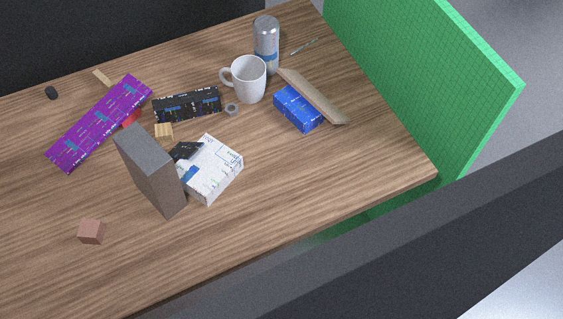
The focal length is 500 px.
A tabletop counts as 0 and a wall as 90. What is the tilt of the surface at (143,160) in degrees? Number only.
0
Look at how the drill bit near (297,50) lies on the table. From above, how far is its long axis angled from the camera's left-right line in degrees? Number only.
38
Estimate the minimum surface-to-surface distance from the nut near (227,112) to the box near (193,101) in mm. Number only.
7
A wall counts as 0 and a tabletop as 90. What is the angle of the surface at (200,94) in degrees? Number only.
90
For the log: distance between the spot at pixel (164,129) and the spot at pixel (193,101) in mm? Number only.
79
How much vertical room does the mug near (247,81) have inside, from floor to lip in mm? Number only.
71
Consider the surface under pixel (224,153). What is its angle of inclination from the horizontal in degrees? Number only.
0
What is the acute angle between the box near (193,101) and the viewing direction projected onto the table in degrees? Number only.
72
